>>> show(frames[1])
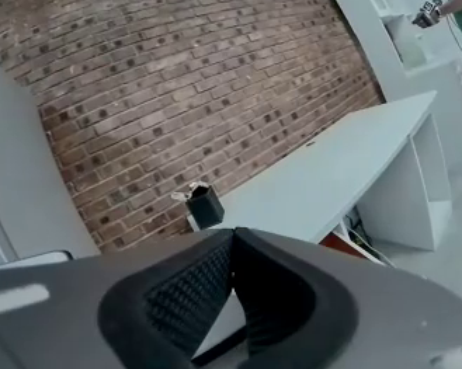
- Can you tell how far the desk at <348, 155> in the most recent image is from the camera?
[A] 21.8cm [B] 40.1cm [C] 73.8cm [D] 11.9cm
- [C] 73.8cm
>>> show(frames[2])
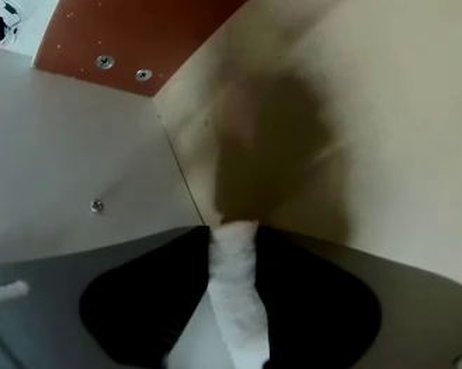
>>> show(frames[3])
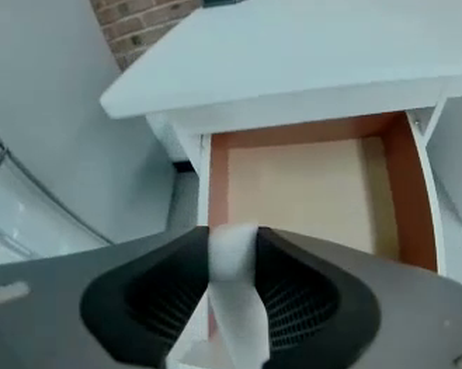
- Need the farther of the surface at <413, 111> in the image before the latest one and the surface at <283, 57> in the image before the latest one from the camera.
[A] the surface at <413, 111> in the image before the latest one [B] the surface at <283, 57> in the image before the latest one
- [B] the surface at <283, 57> in the image before the latest one
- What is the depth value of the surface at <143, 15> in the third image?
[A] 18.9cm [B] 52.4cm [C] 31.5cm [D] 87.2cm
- [B] 52.4cm
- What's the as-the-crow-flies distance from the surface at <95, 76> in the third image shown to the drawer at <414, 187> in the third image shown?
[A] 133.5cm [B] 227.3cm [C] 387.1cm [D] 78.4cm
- [D] 78.4cm
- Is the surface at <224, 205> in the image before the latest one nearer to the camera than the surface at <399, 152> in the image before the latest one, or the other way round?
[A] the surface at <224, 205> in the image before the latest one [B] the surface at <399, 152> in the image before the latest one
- [B] the surface at <399, 152> in the image before the latest one
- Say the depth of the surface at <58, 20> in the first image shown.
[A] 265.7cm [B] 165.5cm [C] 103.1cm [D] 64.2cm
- [D] 64.2cm
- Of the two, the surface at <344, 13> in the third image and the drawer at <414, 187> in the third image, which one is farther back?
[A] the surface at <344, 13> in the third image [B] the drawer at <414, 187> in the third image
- [B] the drawer at <414, 187> in the third image
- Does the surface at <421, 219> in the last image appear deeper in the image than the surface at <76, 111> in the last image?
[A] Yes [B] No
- [B] No
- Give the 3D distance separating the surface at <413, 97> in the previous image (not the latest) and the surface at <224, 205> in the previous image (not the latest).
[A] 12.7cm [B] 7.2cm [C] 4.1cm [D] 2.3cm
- [A] 12.7cm
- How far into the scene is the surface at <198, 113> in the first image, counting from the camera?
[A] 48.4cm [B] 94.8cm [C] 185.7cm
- [B] 94.8cm
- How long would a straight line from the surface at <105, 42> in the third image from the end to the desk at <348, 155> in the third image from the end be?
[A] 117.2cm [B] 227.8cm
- [A] 117.2cm
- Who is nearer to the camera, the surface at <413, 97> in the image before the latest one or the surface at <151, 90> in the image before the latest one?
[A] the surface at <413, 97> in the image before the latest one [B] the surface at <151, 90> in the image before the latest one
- [A] the surface at <413, 97> in the image before the latest one
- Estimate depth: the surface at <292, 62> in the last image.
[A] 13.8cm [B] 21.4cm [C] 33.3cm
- [A] 13.8cm
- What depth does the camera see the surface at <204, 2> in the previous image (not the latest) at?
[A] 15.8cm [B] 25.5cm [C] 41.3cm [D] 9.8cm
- [D] 9.8cm
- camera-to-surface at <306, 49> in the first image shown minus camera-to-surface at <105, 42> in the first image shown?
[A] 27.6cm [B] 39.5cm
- [B] 39.5cm
